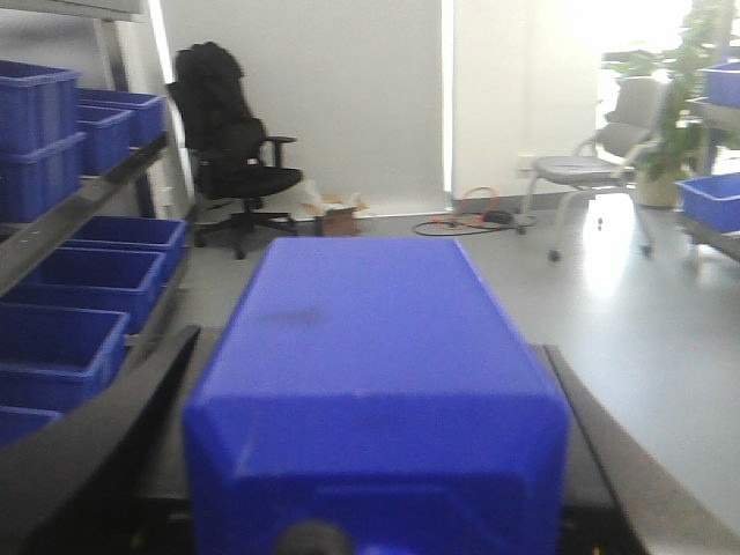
1. Point <498, 161> to the blue bin @ <708, 200>, how far? (in feet)
4.0 feet
2. Does the blue bin @ <708, 200> or point <498, 161> sit farther from the camera?
point <498, 161>
3. closest to cam between point <641, 128> and point <670, 364>?
point <670, 364>
